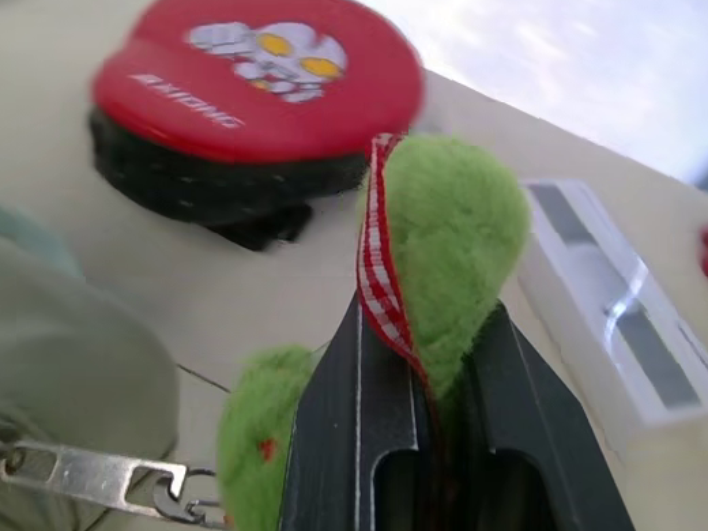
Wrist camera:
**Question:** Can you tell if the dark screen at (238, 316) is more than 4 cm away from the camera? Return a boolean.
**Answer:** not visible

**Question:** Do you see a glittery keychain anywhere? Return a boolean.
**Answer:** false

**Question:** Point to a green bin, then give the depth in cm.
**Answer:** no green bin visible

